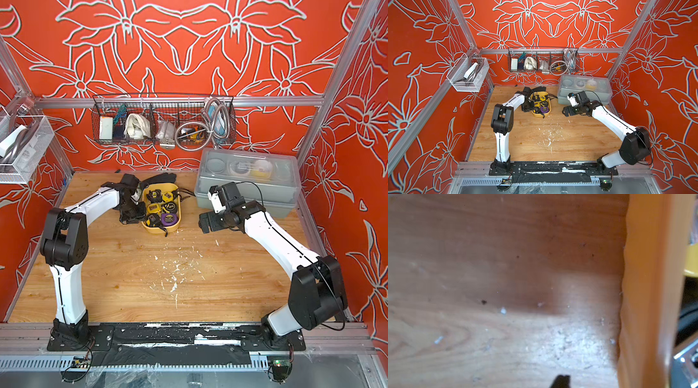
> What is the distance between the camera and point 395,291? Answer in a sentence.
The depth is 0.118 meters.
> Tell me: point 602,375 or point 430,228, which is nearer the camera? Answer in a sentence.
Point 430,228 is nearer the lens.
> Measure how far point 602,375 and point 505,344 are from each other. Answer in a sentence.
They're about 0.062 meters apart.
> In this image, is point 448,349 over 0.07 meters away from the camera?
Yep.
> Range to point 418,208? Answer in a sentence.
That's 0.103 meters.
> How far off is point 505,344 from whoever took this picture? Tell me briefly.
0.128 meters from the camera.
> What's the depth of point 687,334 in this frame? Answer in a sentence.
Its depth is about 0.084 meters.
